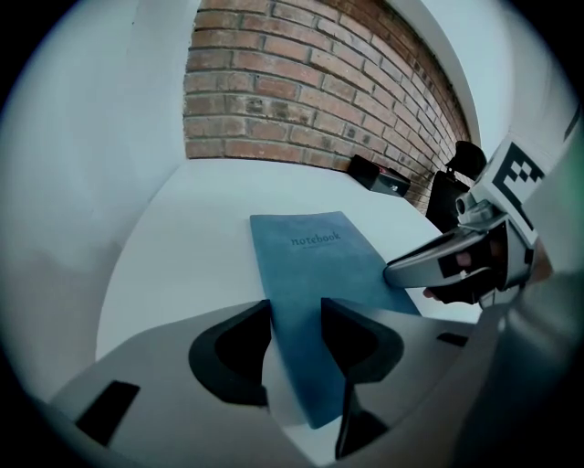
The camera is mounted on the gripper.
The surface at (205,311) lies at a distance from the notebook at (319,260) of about 12.0 centimeters.
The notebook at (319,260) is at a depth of 14.8 centimeters.
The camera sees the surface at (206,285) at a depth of 11.0 centimeters.
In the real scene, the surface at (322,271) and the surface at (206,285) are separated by 11.5 centimeters, point to point.
